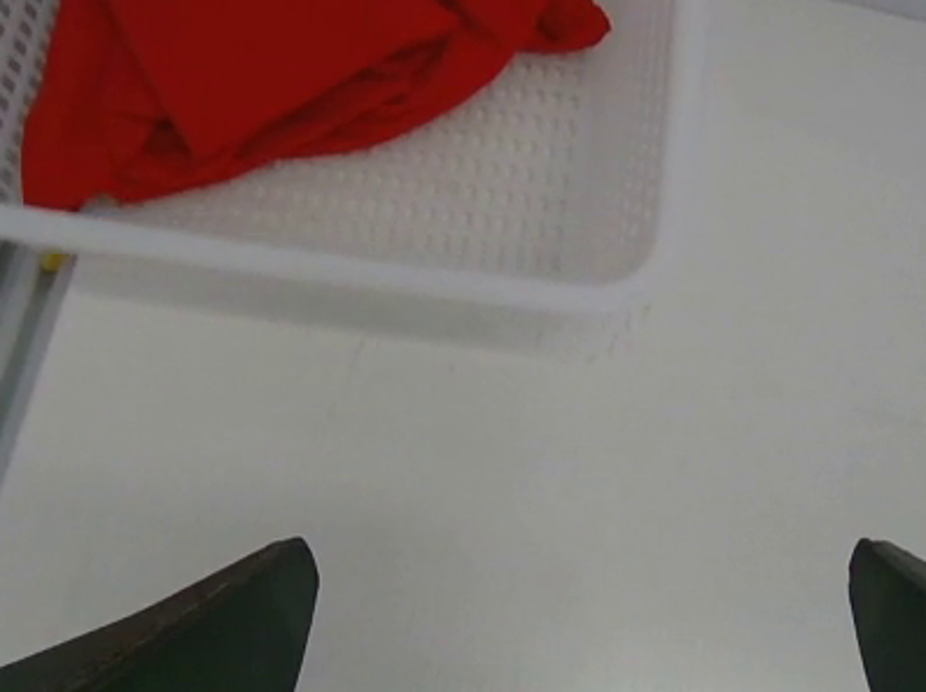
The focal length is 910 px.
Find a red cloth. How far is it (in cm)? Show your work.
Location: (248, 22)
Endpoints: (52, 45), (591, 45)
Apparent size = 591 - 52 = 539 px
Actual size ≈ 26.3 cm
Depth = focal length × actual size / apparent size = 910 × 26.3 / 539 = 44.4 cm
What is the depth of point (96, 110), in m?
0.430
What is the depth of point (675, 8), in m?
0.408
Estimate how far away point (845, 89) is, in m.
0.509
